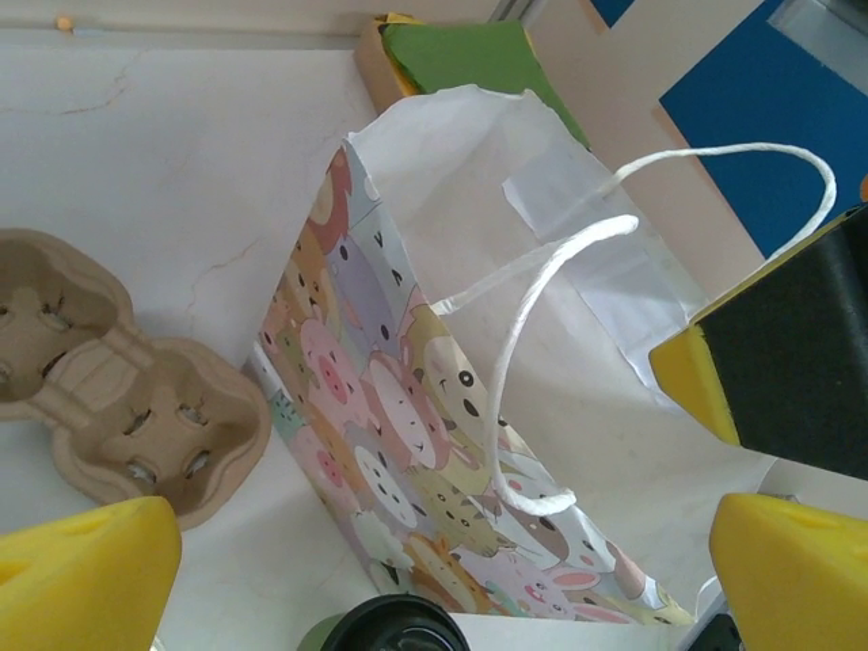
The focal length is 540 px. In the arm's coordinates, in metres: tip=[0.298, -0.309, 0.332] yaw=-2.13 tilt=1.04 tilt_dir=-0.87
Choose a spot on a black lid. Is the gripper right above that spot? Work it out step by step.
Black lid: pixel (393, 623)
Going straight down, the gripper lands at: (213, 598)
Gap right in the image ≈ 0.075 m
Gap up in the image ≈ -0.014 m
Image right, in the arm's axes = (cos(yaw), sin(yaw)) = (cos(-2.13), sin(-2.13)) = (-0.531, -0.848)
Image up, in the arm's axes = (-sin(yaw), cos(yaw)) = (0.848, -0.531)
Move = gap right × image right + gap up × image up = 0.075 × (-0.531, -0.848) + (-0.014) × (0.848, -0.531) = (-0.052, -0.056) m
New position = tip + move = (0.298, -0.309) + (-0.052, -0.056) = (0.246, -0.365) m
Distance to move = √((-0.052)² + (-0.056)²) = 0.076 m
Lined up (within 0.02 m)? 0.076 ≥ 0.02, so no
